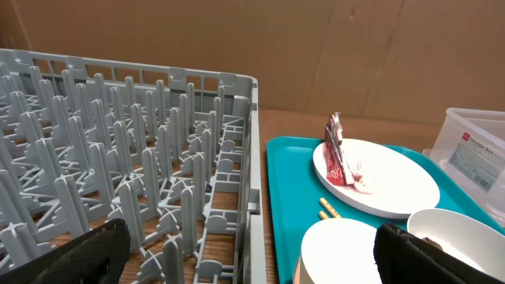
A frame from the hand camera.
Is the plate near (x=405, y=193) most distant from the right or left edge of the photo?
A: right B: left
B: left
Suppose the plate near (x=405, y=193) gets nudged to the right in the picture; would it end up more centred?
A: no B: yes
A: no
